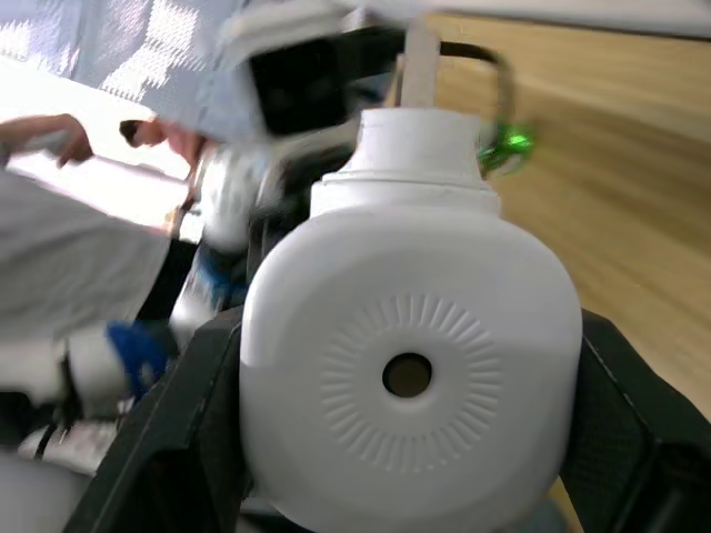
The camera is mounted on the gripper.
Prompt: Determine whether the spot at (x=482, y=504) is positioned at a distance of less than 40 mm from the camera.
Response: nope

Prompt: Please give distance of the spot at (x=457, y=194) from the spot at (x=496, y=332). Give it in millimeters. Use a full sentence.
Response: The spot at (x=496, y=332) lies at a distance from the spot at (x=457, y=194) of about 24 mm.

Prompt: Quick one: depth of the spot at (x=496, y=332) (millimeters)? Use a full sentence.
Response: The spot at (x=496, y=332) lies at roughly 71 mm from the camera.

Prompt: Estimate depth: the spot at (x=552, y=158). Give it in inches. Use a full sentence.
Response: Along the camera's viewing axis, the spot at (x=552, y=158) is 13.5 in out.

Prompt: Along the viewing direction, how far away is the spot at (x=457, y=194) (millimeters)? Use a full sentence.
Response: The spot at (x=457, y=194) lies at roughly 75 mm from the camera.

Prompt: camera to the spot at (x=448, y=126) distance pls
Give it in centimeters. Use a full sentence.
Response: The estimated depth of the spot at (x=448, y=126) from the camera is 7.7 cm.

